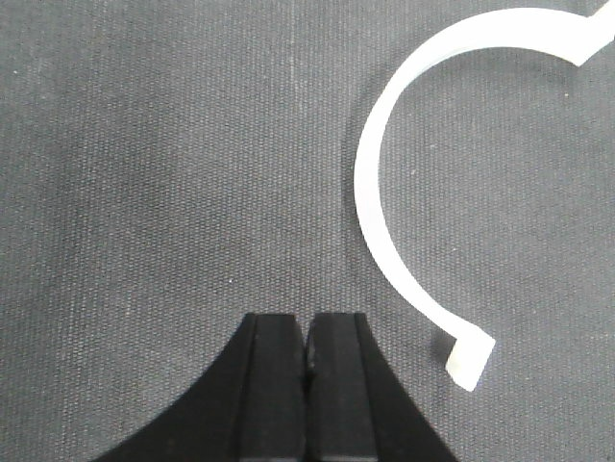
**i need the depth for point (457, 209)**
22.8 cm

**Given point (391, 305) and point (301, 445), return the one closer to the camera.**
point (301, 445)

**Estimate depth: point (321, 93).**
22.9 cm

